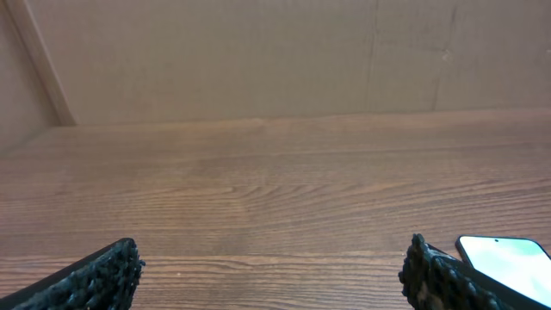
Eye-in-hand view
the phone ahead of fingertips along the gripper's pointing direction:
0.125 m
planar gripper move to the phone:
right by 0.227 m, then down by 0.134 m
